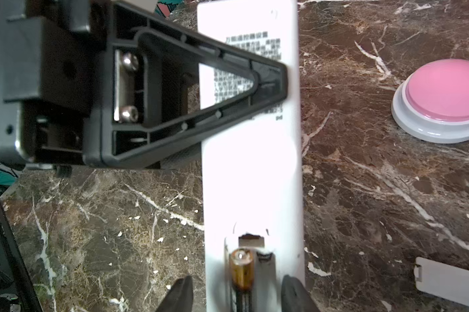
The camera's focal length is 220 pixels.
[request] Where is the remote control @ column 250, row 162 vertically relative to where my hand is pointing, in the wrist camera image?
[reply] 4.1 centimeters up
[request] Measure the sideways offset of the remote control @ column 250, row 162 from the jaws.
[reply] 0.8 centimeters to the right
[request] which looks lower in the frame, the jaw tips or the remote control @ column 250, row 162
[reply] the jaw tips
